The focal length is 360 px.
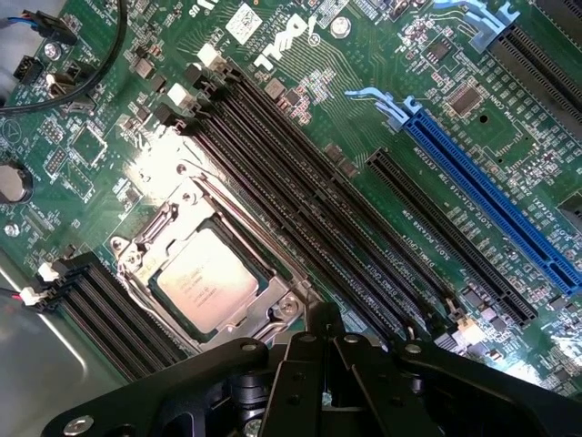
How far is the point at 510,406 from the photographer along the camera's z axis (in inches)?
3.04

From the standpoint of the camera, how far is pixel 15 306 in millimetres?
194

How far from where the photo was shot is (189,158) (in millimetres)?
169

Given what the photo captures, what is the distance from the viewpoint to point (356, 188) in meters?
0.15

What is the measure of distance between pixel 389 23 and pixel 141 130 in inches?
4.76

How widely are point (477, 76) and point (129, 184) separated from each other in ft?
0.54

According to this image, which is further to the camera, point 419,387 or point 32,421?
point 32,421

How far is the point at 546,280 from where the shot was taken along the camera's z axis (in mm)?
143

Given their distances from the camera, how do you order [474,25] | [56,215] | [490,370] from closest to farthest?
[490,370]
[474,25]
[56,215]

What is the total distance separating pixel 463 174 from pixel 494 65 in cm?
4.3

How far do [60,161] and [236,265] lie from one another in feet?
0.37

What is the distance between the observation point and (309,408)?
0.243 ft

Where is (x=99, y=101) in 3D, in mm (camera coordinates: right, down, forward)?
(-94, -60, 175)

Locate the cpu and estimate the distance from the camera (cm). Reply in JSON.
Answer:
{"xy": [202, 274], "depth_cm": 17.0}

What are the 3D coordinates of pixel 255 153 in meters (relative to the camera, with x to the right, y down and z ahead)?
(-0.015, -0.031, 0.160)

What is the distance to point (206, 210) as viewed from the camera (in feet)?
0.54

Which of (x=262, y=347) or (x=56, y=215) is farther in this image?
(x=56, y=215)

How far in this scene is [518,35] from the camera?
12.1 centimetres
